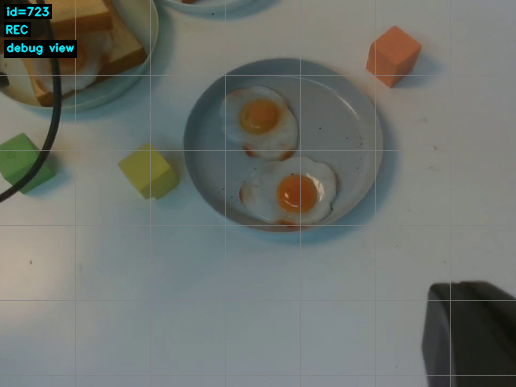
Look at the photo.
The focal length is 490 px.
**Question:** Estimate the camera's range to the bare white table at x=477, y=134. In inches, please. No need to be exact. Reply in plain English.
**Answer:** From the viewpoint of this photo, the bare white table at x=477, y=134 is 18in away.

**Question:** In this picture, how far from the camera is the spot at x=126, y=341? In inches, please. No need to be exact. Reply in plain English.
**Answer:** Looking through the camera, the spot at x=126, y=341 is about 16in away.

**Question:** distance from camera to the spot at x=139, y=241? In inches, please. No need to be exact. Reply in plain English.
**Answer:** From the lens, the spot at x=139, y=241 is about 17in away.

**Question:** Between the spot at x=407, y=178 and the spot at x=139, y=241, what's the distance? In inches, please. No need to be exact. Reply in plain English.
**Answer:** The straight-line distance between the spot at x=407, y=178 and the spot at x=139, y=241 is 10in.

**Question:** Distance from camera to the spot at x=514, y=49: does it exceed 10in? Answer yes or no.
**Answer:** yes

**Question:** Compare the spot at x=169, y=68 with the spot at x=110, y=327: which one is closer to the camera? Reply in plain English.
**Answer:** Looking at the spot at x=169, y=68 and the spot at x=110, y=327, the camera sits closer to the spot at x=110, y=327.

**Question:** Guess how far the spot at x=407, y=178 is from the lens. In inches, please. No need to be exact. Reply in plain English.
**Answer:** From the lens, the spot at x=407, y=178 is about 18in away.

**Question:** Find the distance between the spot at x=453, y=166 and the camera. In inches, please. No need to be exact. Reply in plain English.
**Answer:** The spot at x=453, y=166 sits 18in from the camera.

